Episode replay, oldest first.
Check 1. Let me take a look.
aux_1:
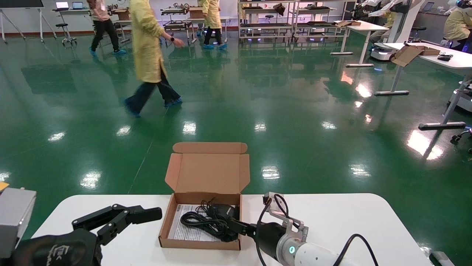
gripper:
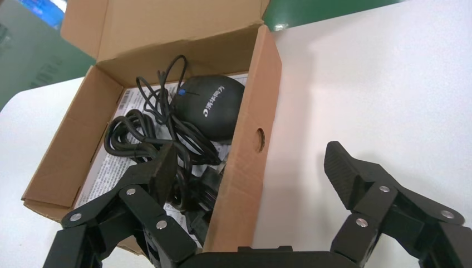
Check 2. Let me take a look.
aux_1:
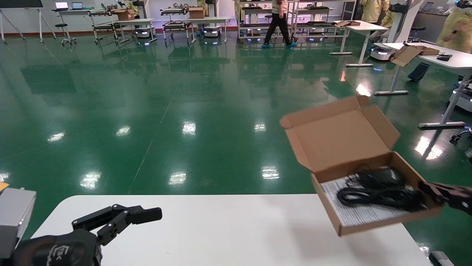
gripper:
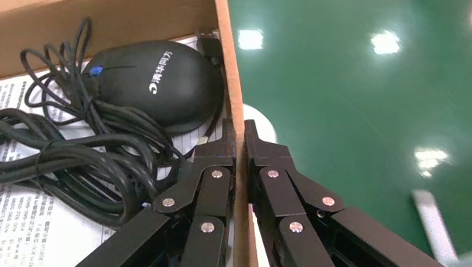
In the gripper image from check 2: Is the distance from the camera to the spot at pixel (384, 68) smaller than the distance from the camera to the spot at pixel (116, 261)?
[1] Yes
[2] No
[2] No
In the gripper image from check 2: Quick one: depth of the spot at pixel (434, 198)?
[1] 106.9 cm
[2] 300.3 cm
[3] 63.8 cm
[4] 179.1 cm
[1] 106.9 cm
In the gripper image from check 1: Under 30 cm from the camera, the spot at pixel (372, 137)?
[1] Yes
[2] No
[1] Yes
